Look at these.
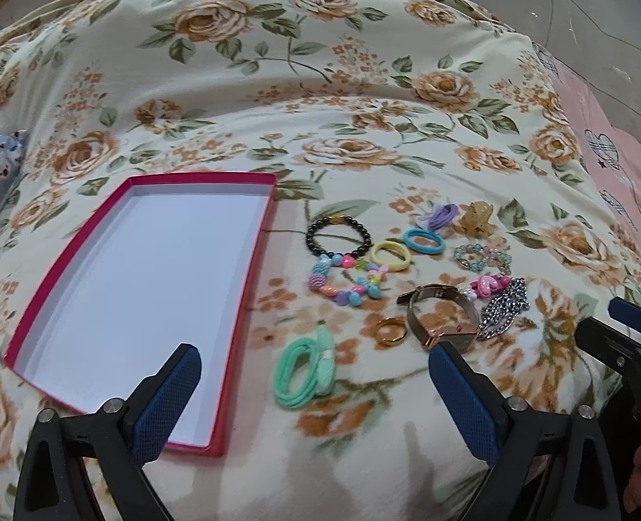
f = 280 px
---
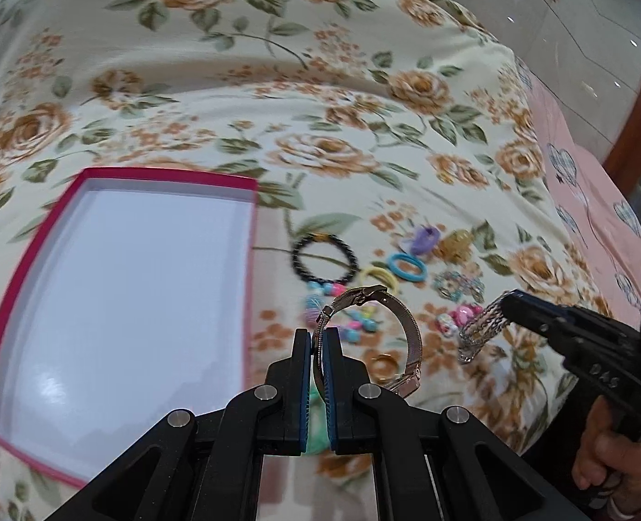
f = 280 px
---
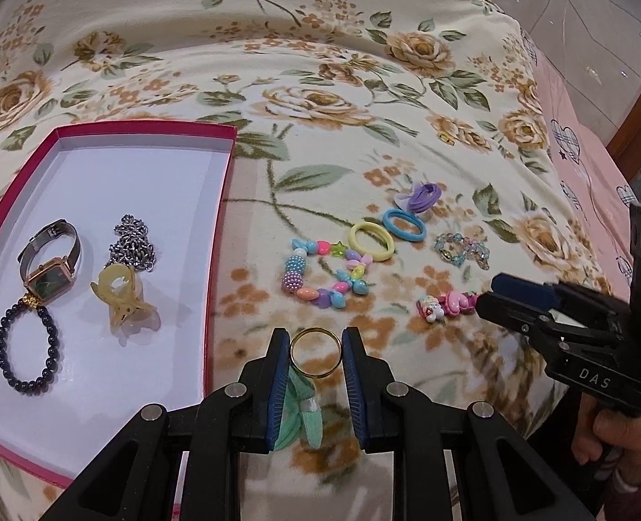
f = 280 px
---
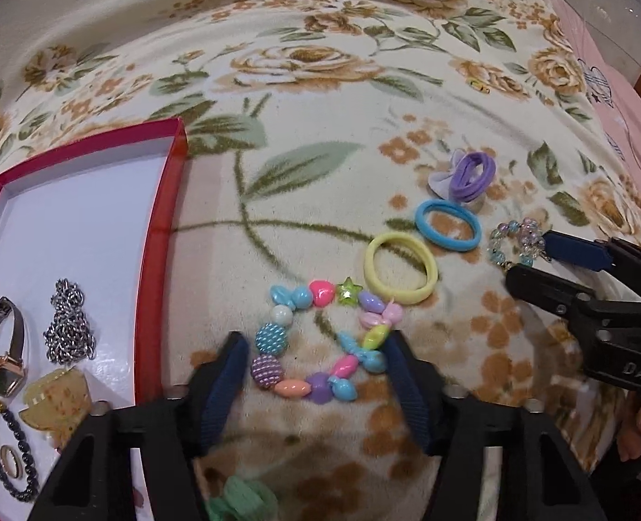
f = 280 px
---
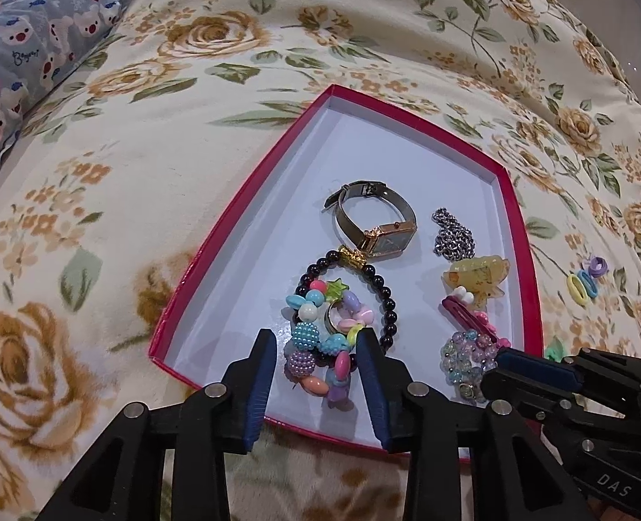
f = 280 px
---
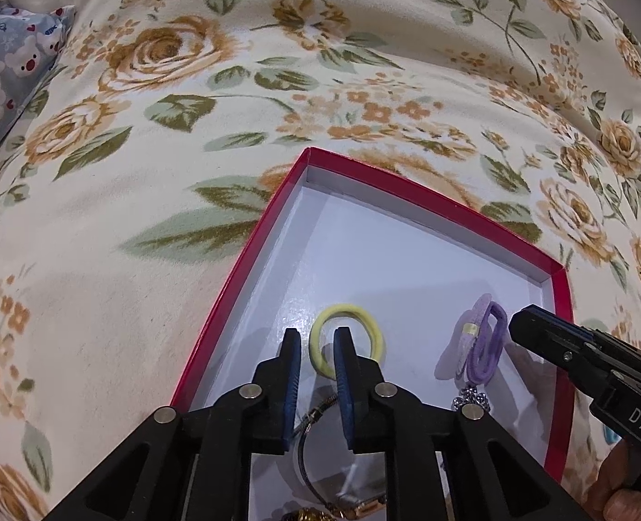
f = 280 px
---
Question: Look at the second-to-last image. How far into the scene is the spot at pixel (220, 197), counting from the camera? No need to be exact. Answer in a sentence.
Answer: The z-distance from the camera to the spot at pixel (220, 197) is 7 inches.

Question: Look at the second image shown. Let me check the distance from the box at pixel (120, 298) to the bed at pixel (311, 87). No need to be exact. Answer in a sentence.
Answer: From the box at pixel (120, 298) to the bed at pixel (311, 87) it is 21 inches.

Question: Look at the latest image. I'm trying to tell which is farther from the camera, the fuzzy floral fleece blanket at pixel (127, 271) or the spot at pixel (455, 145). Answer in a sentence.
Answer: Of the fuzzy floral fleece blanket at pixel (127, 271) and the spot at pixel (455, 145), the one sitting further away is the spot at pixel (455, 145).

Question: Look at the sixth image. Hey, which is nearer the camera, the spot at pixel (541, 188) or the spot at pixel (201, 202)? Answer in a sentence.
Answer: Between the spot at pixel (541, 188) and the spot at pixel (201, 202), the one closer to the camera is the spot at pixel (201, 202).

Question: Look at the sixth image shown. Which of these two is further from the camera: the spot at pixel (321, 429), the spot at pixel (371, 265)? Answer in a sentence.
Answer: When the spot at pixel (321, 429) and the spot at pixel (371, 265) are compared by camera distance, the farther is the spot at pixel (371, 265).

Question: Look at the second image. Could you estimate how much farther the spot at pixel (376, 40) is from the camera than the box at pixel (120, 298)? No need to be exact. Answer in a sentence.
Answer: The front-to-back separation from the box at pixel (120, 298) back to the spot at pixel (376, 40) is 13 inches.

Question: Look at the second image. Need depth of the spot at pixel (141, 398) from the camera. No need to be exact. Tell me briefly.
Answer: The spot at pixel (141, 398) sits 6 inches from the camera.

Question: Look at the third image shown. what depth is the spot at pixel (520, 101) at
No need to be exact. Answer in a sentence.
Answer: The estimated depth of the spot at pixel (520, 101) from the camera is 20 inches.

